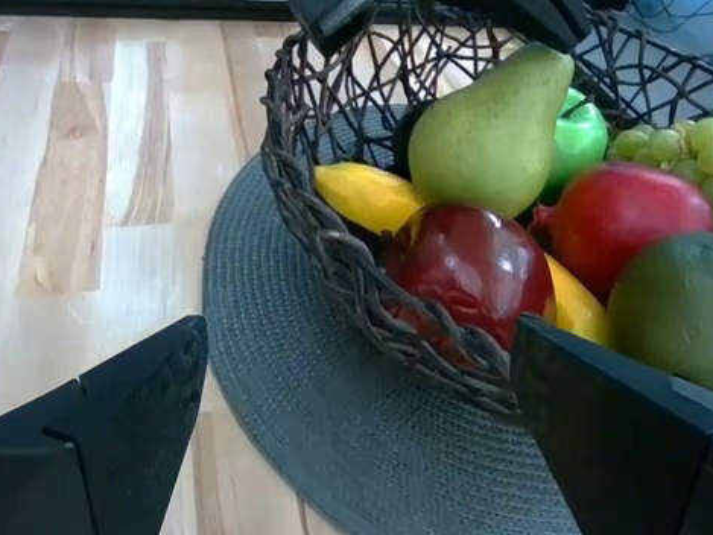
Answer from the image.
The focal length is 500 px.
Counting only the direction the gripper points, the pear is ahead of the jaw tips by 6.6 in.
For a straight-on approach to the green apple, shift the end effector 5.8 in right and 1.0 in up.
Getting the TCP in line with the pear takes 2.8 in right and 0.9 in up.
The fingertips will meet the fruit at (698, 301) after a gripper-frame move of 5.3 in right, 1.0 in down and 3.0 in forward.
